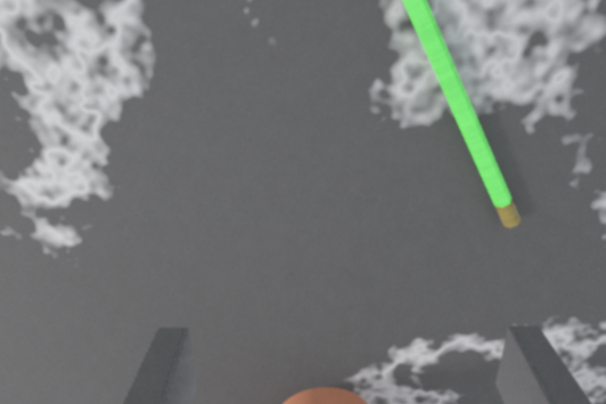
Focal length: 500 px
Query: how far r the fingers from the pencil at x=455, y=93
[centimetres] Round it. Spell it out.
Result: Thirteen centimetres
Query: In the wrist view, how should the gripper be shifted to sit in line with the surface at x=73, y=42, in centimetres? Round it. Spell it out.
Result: Left by eleven centimetres; up by six centimetres
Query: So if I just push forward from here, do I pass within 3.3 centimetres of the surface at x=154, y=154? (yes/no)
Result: No
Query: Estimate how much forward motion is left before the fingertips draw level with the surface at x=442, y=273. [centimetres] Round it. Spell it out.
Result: Twelve centimetres
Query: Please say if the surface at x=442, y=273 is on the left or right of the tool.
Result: Right
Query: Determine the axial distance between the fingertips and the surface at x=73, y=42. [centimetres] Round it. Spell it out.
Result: Twelve centimetres
